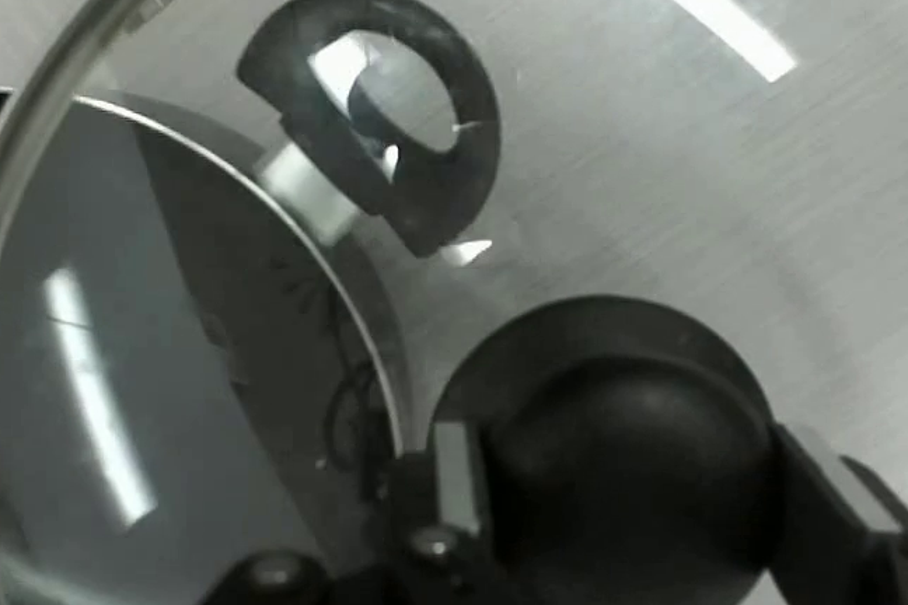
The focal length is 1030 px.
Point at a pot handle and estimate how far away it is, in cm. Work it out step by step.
Location: (418, 185)
Opposite edges: (289, 2), (486, 199)
Apparent span = sqrt((486 - 289)**2 + (199 - 2)**2) = 279 px
Real span ~ 5.6 cm
Depth = focal length * real span / apparent span = 1030 * 5.6 / 279 = 20.7 cm
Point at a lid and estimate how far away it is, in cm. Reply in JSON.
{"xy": [430, 98], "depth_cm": 21.4}
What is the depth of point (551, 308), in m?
0.177
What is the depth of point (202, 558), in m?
0.217
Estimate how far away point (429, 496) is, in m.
0.143
